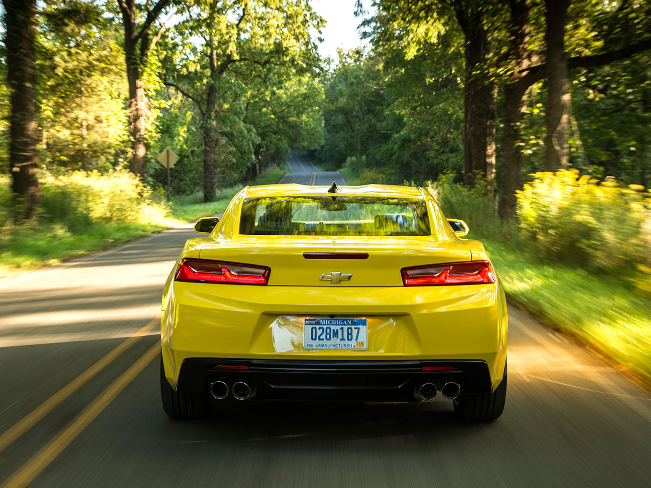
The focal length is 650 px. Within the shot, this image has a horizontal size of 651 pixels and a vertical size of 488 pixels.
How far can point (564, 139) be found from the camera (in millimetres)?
13685

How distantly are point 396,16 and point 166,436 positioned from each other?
64.5ft

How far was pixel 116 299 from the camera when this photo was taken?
8825 millimetres

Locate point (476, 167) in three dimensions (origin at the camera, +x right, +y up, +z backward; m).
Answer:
(4.73, 2.39, -20.18)

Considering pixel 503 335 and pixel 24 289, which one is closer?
pixel 503 335

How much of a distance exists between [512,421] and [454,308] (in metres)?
1.08

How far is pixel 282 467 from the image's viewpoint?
3.38 m

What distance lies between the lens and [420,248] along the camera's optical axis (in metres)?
3.73

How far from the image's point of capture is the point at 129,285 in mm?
9969

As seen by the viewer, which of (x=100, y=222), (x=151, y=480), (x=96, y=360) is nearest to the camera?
(x=151, y=480)

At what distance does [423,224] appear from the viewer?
4418 millimetres

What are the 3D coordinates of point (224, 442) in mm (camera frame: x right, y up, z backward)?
(-582, -1144, -3741)

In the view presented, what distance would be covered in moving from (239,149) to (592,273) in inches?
1685

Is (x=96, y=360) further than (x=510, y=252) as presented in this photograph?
No

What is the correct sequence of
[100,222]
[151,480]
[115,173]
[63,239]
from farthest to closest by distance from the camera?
[115,173] → [100,222] → [63,239] → [151,480]

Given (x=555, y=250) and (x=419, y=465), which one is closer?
(x=419, y=465)

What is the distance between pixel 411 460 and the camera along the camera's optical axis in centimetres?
347

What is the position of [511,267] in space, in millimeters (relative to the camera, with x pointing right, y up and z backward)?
(3123, -398, -10837)

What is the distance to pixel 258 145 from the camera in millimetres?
76214

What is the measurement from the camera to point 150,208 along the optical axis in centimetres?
2539

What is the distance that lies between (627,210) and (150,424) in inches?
308

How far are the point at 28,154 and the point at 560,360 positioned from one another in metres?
15.6

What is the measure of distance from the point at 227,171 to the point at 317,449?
199 feet
